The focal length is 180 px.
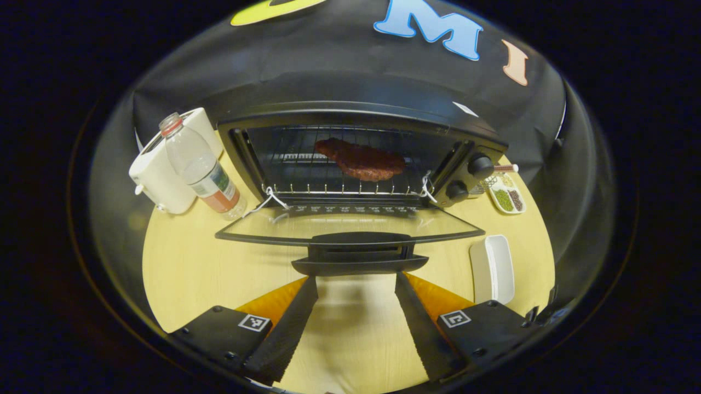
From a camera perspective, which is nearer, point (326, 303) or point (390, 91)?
point (390, 91)

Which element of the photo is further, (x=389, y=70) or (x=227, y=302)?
(x=389, y=70)

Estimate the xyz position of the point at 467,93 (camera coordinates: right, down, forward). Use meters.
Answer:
(0.389, -0.406, 0.377)

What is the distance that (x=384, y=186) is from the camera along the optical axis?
25.9 centimetres

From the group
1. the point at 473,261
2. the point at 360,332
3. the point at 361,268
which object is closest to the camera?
the point at 361,268

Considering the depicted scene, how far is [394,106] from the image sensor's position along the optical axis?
0.13m

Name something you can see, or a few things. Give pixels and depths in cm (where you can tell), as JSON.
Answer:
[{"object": "wire rack", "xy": [328, 184]}, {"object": "tabletop", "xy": [180, 273]}, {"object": "door handle", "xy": [358, 257], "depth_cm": 13.9}, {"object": "white appliance", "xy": [159, 169]}, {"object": "water bottle", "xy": [200, 169]}, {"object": "black electric oven", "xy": [356, 148]}]

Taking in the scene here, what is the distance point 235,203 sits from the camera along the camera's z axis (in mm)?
253

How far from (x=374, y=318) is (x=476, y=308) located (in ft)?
0.57

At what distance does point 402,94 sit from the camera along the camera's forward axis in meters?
0.15

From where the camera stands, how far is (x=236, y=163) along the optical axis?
160mm

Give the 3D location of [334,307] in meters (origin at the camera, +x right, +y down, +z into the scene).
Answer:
(-0.022, 0.162, 0.194)

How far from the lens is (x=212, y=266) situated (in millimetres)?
209

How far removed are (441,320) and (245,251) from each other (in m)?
0.27

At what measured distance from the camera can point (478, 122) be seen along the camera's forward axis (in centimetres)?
14.5

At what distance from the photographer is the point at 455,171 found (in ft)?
0.61

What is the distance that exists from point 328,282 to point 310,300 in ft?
0.33

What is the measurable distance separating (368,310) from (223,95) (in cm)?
68.4
